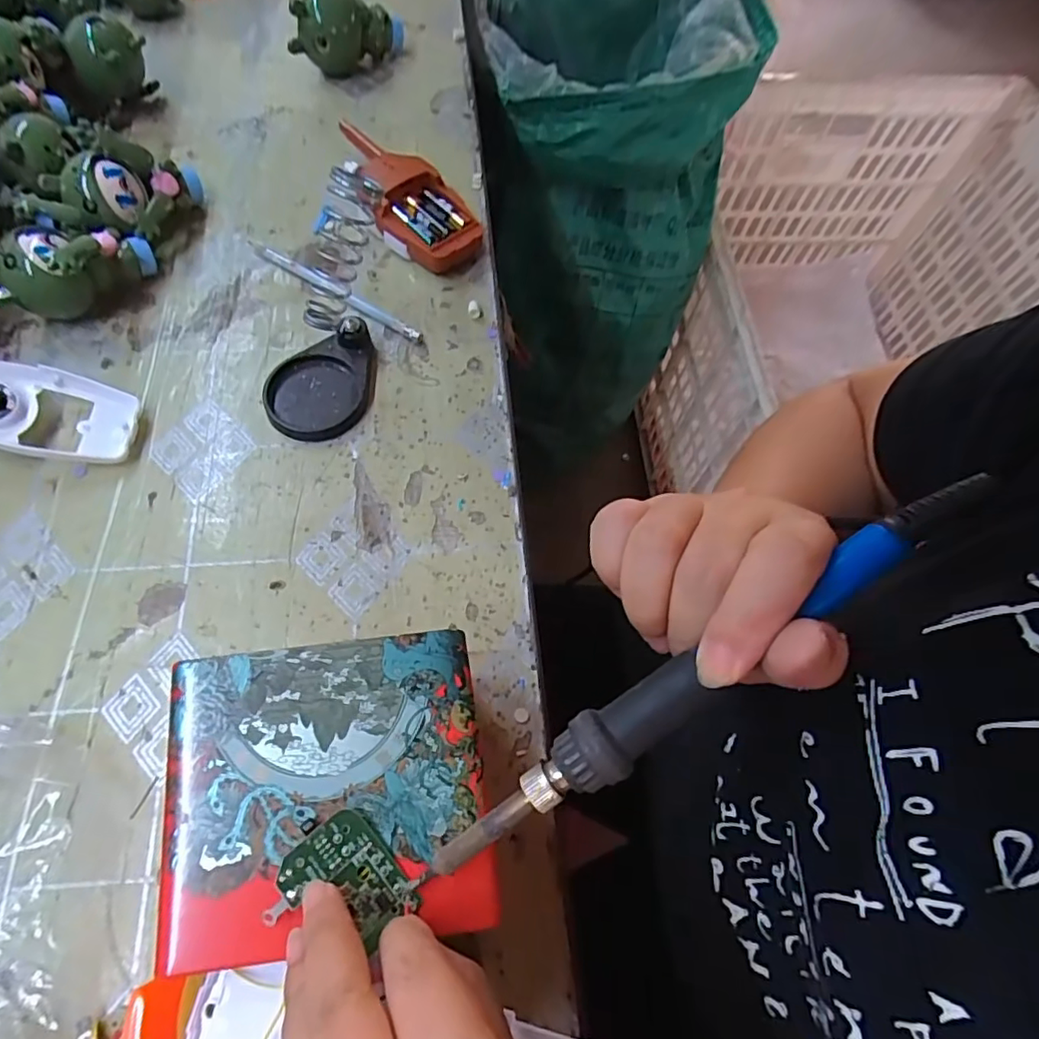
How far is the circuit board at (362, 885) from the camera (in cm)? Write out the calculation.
Opposite edges: (285, 856), (378, 947)
True span ≈ 4.4 cm
Apparent span = sqrt((378 - 285)^2 + (947 - 856)^2) = 130 px
Focal length ≈ 590 px
Distance from the camera = focal length * true span / apparent span = 590 * 4.4 / 130 = 20.0 cm
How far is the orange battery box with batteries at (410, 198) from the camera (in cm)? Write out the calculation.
Opposite edges: (340, 122), (467, 265)
True span ≈ 15.0 cm
Apparent span = sqrt((467 - 340)^2 + (265 - 122)^2) = 191 px
Distance from the camera = focal length * true span / apparent span = 590 * 15.0 / 191 = 46.3 cm
